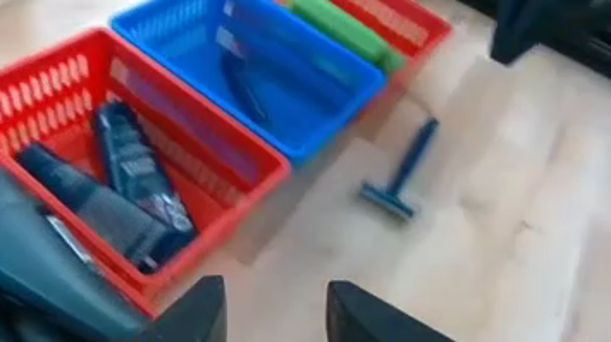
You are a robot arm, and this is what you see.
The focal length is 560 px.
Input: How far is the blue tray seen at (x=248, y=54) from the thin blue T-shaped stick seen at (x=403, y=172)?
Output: About 147 millimeters
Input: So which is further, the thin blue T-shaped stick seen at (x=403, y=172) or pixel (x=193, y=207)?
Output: The thin blue T-shaped stick seen at (x=403, y=172)
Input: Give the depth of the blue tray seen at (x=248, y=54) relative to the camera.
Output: About 426 millimeters
